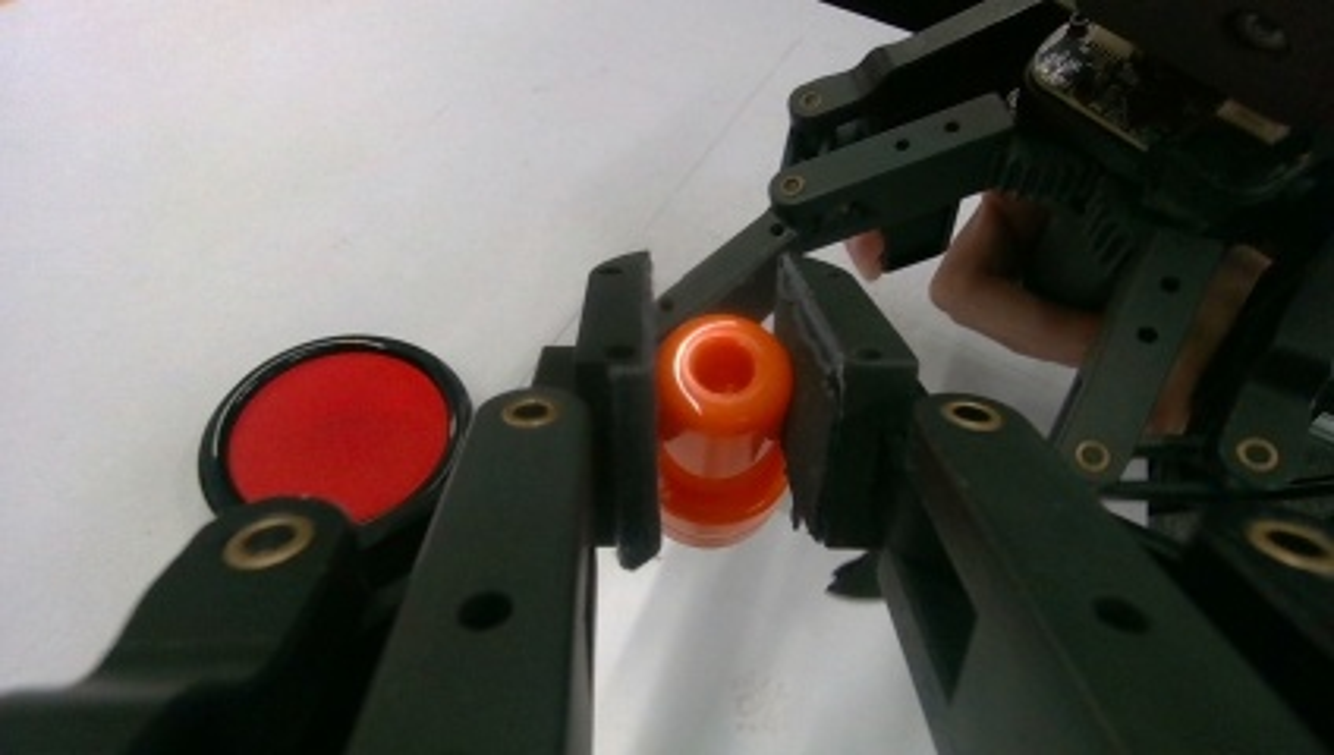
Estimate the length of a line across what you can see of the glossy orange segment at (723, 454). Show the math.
Actual span ≈ 3.5 cm
Edge pixels: (723, 316), (723, 542)
Span in the image = 542 - 316 = 226 px
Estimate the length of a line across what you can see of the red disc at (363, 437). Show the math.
Actual span ≈ 5.5 cm
Edge pixels: (240, 413), (443, 453)
Span in the image = sqrt((443 - 240)^2 + (453 - 413)^2) = 207 px
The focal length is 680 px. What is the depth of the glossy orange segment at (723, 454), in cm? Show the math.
Distance = focal length * actual span / span in the image = 680 * 3.5 / 226 = 10.5 cm
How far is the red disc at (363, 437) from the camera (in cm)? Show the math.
Distance = focal length * actual span / span in the image = 680 * 5.5 / 207 = 18.1 cm
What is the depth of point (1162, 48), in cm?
12.0
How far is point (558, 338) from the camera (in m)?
0.226
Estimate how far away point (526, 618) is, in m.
0.050
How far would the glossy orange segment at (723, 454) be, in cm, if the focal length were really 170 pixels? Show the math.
Distance = focal length * actual span / span in the image = 170 * 3.5 / 226 = 2.6 cm
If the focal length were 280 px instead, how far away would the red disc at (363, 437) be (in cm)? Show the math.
Distance = focal length * actual span / span in the image = 280 * 5.5 / 207 = 7.4 cm
